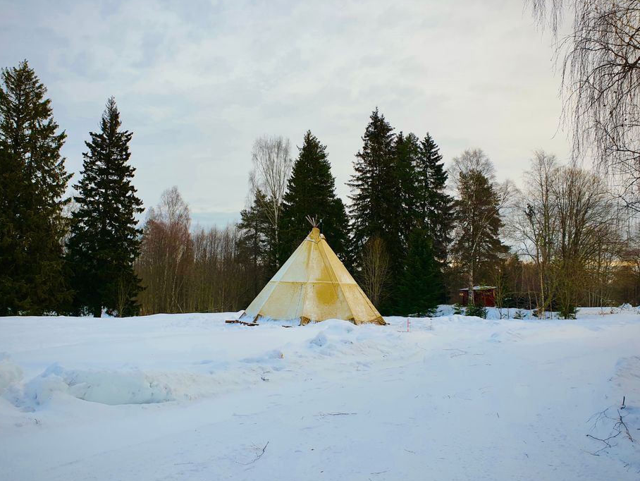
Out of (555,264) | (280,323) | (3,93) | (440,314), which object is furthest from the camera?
(440,314)

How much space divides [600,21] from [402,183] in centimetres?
2437

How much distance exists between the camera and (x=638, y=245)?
7.69 m

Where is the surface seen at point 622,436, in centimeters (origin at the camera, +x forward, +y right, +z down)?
(355, 268, 174)

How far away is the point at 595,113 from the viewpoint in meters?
4.22

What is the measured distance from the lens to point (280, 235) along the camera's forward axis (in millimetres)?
27110

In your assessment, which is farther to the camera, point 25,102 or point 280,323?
point 25,102

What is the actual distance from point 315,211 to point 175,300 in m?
11.6

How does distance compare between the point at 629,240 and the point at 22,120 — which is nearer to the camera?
the point at 629,240

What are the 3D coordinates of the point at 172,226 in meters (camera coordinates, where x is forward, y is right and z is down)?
(30.91, -11.67, -1.09)

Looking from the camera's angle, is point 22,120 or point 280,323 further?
point 22,120

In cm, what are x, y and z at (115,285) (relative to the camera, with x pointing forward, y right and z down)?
(2033, -1067, 237)

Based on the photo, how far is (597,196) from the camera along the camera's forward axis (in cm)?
2190

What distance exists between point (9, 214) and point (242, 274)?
16645 mm

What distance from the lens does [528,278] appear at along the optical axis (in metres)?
29.2

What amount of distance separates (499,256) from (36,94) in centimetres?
2863

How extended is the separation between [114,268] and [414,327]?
1600 centimetres

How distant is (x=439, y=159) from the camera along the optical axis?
3179 cm

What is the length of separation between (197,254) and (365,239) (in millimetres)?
17047

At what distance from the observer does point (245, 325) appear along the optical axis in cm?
1185

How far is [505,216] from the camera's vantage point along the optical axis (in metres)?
25.7

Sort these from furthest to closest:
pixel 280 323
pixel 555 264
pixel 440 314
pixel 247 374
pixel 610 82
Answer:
pixel 440 314 > pixel 555 264 > pixel 280 323 > pixel 247 374 > pixel 610 82

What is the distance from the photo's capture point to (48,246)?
57.4 feet
